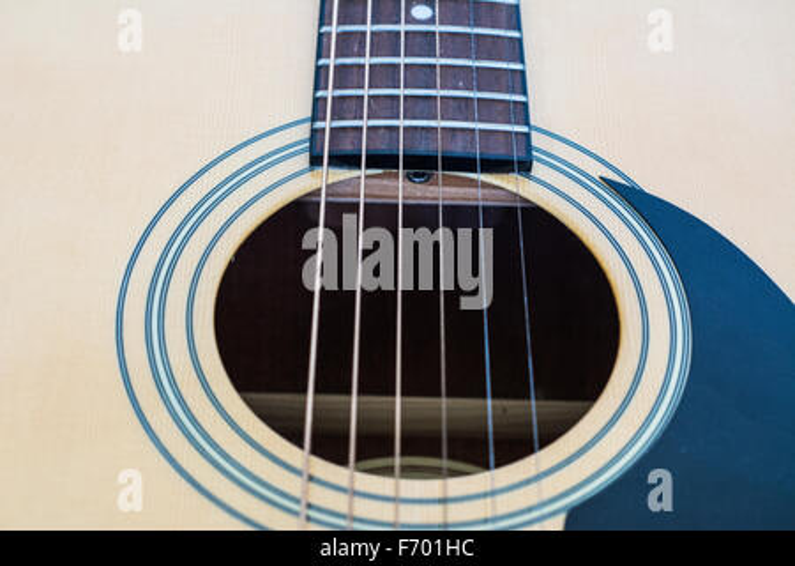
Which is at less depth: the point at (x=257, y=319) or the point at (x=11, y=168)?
The point at (x=11, y=168)
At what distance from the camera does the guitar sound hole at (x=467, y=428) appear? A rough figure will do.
Around 33 cm
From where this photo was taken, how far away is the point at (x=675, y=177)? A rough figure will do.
Around 28 cm
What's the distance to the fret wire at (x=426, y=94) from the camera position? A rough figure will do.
Around 29 cm
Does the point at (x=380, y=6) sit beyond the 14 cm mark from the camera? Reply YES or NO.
YES
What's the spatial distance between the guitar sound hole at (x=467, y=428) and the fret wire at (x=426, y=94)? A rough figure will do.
Around 10 cm
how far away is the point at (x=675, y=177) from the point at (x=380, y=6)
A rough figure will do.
Around 9 cm
